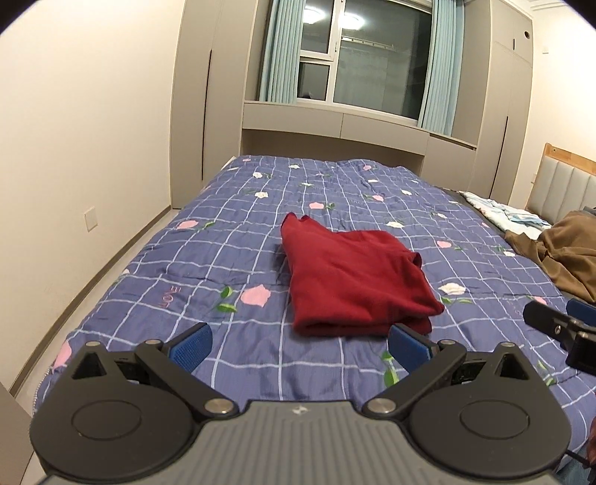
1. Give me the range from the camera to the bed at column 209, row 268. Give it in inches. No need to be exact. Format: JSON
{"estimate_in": 16}
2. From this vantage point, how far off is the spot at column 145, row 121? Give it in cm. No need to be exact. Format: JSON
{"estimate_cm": 134}
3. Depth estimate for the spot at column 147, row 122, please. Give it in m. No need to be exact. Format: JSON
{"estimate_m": 1.37}
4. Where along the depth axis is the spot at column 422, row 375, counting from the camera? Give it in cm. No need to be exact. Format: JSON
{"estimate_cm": 7}
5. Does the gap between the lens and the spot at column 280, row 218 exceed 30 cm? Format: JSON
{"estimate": true}
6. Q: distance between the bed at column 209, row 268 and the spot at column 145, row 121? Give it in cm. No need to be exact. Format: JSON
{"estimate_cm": 149}
